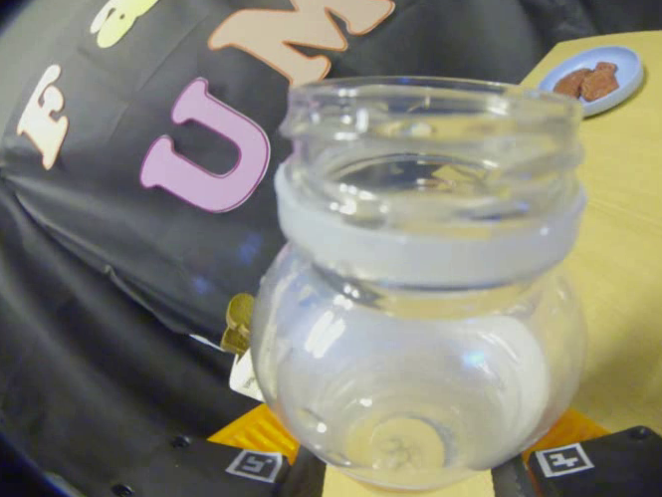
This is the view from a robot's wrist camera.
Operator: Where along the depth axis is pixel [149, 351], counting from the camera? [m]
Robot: 0.730
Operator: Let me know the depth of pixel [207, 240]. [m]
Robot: 0.792
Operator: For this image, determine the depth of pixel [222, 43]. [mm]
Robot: 584
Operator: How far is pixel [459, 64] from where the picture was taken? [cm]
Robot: 59.6
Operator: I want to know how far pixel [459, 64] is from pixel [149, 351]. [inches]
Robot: 43.6
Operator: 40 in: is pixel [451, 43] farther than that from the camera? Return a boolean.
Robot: false
